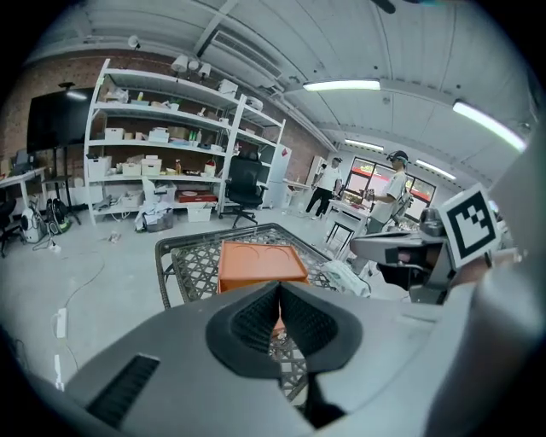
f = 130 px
I need to know: is the point at [304, 138] over 2 metres from the camera? Return a boolean.
True
I need to know: is the orange box at [255, 261] over 0.8 metres from the camera? Return a boolean.
False
I need to know: is the point at [275, 264] over 0.8 metres from the camera? Return a boolean.
False
I need to know: is the point at [286, 203] over 7 metres from the camera? Return a boolean.
False
I need to know: is the point at [344, 150] over 2 metres from the camera? Return a boolean.
True
I need to know: is the point at [210, 188] over 1 metre from the camera? Return a boolean.
True
Report the point-to-point distance between the orange box at [255, 261] and the point at [285, 158].
2.76 metres
Estimate, in the real 3D scene, the distance from the point at [210, 188] to the point at [286, 203].
1.98 metres
